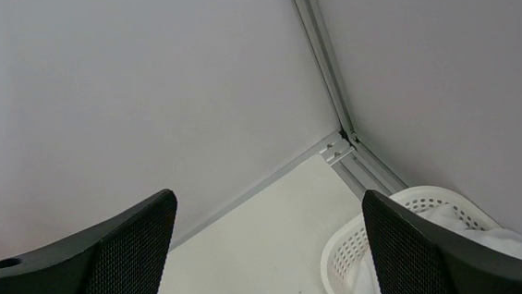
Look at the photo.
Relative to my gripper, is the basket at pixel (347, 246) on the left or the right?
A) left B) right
B)
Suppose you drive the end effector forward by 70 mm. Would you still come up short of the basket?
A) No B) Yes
B)
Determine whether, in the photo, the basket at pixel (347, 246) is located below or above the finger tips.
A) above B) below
B)
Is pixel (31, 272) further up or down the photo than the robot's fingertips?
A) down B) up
A)
